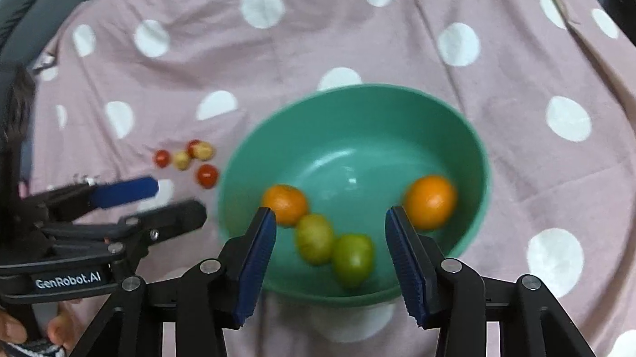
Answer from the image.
Which is farther away in this picture, the yellow-green fruit at [315, 238] or the green bowl at [357, 91]? Reply in plain English.
Answer:
Between the yellow-green fruit at [315, 238] and the green bowl at [357, 91], the one lying at greater depth is the green bowl.
I'm wondering whether the yellow-green fruit at [315, 238] is less wide than 0.013 m. (yes/no)
Answer:
no
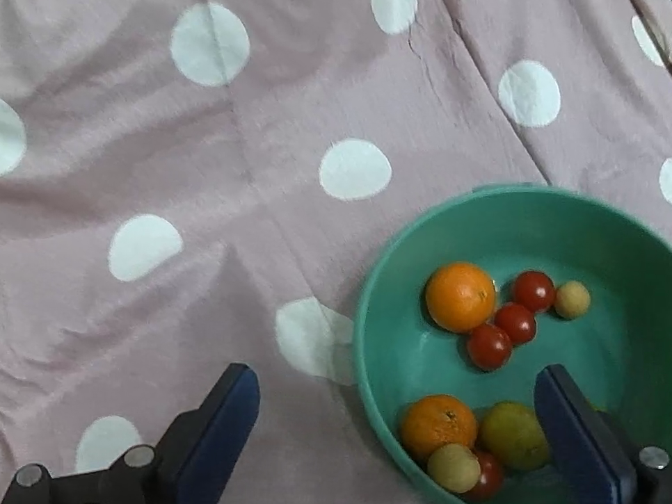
I'm wondering whether the fruit at [460, 296] is less wide than 0.02 m. (yes/no)
Answer:
no
